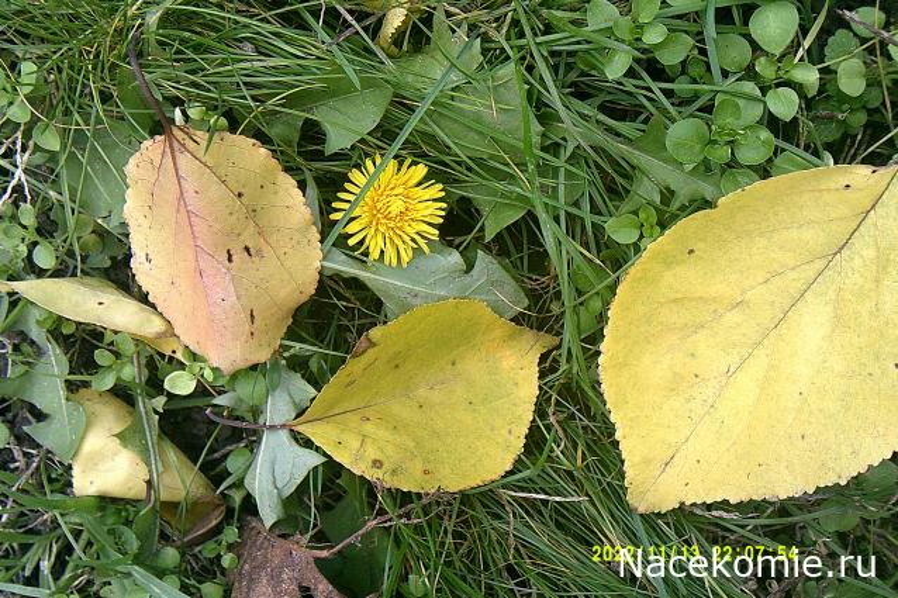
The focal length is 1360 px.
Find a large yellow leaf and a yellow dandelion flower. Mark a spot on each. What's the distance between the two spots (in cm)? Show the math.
Large yellow leaf: at (431, 398), depth ≈ 41.5 cm
Yellow dandelion flower: at (391, 211), depth ≈ 41.0 cm
Offset in the image plane ≈ 5.8 cm
Depth offset = 41.5 - 41.0 = 0.5 cm
Distance = sqrt(offset in the image plane^2 + depth offset^2) = sqrt(5.8^2 + 0.5^2) = 5.8 cm
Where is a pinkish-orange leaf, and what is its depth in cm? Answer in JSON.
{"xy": [220, 244], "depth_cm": 40.6}
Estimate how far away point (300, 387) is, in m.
0.42
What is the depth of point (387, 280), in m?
0.42
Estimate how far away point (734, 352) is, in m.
0.38
